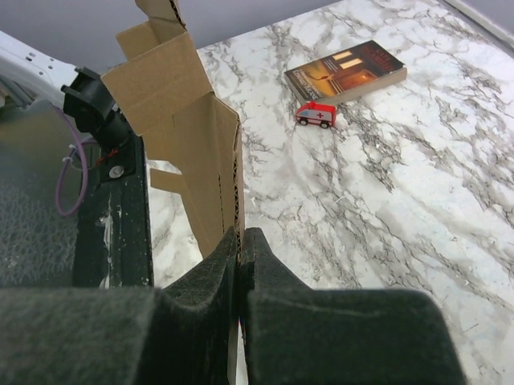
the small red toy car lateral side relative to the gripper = right
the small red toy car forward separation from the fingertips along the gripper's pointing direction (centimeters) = 36.9
